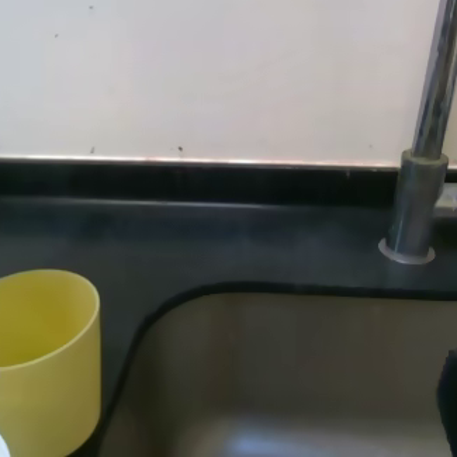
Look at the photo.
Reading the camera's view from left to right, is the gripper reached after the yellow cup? Yes.
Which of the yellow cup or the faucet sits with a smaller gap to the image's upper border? The faucet.
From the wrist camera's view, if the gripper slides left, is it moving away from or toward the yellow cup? Toward.
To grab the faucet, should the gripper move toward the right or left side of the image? Right.
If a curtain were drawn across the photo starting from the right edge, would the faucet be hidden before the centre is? Yes.
